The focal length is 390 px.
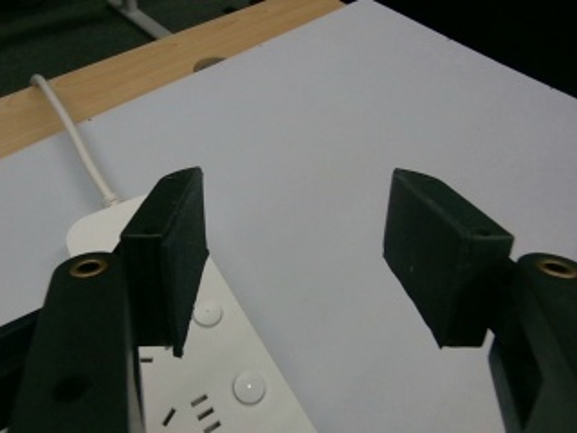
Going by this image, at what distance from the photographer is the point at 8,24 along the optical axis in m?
1.637

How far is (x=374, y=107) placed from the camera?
0.381m

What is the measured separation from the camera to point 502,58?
55.5 centimetres

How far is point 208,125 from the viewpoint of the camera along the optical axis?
33.5 cm

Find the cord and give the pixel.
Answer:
(74, 136)

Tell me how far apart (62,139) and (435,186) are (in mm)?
291

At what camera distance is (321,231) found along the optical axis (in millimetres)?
282

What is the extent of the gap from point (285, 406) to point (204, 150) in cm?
20.9

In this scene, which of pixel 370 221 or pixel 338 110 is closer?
pixel 370 221

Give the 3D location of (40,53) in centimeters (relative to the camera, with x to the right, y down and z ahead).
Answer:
(-101.2, -66.7, 153.9)

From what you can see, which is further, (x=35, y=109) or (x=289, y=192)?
(x=35, y=109)

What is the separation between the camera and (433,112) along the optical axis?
38.8 centimetres

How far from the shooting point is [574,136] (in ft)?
1.279

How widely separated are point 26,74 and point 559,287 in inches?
71.52

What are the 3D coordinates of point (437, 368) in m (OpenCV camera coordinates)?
(0.086, 0.089, 0.231)

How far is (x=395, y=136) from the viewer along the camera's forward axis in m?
0.358

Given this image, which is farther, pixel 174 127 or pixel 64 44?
pixel 64 44

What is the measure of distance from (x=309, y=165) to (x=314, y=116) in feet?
0.213
